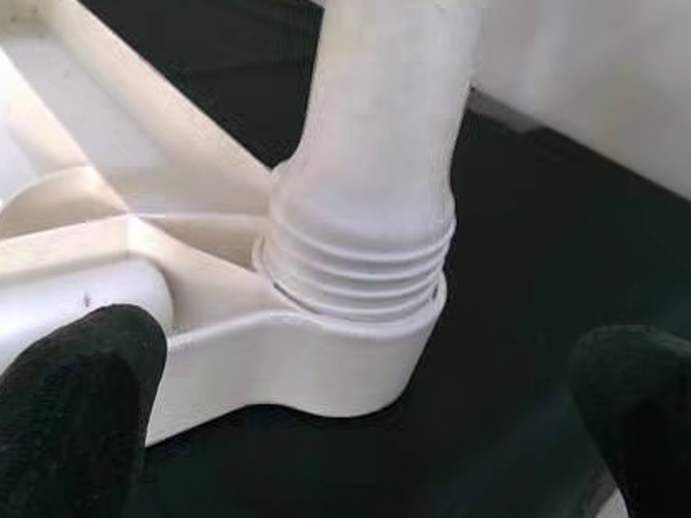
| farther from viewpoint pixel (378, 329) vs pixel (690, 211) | pixel (690, 211) |
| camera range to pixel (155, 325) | 9.8 cm |
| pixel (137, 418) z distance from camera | 8.5 cm |
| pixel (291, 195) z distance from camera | 20.2 cm |
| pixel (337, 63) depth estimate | 17.7 cm |
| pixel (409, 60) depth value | 16.9 cm |
